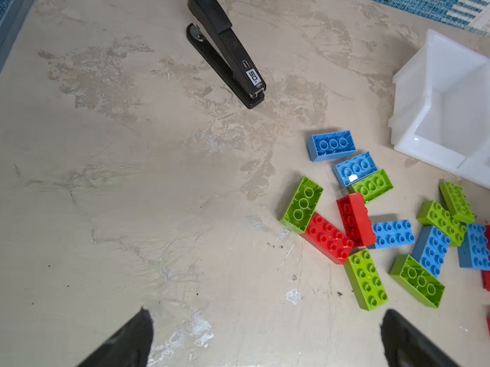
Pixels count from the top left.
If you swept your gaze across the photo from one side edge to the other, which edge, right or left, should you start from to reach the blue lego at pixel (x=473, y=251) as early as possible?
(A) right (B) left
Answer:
(A)
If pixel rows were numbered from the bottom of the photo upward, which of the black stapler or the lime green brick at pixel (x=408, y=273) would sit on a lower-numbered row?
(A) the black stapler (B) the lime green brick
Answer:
(B)
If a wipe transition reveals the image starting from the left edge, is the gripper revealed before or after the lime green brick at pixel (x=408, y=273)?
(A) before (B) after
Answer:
(A)
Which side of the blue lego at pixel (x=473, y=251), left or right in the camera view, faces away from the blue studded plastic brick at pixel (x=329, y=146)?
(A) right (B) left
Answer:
(A)
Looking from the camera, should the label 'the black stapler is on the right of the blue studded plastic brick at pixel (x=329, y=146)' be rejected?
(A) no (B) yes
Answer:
(B)
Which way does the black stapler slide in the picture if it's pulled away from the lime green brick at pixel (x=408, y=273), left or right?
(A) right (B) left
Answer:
(B)
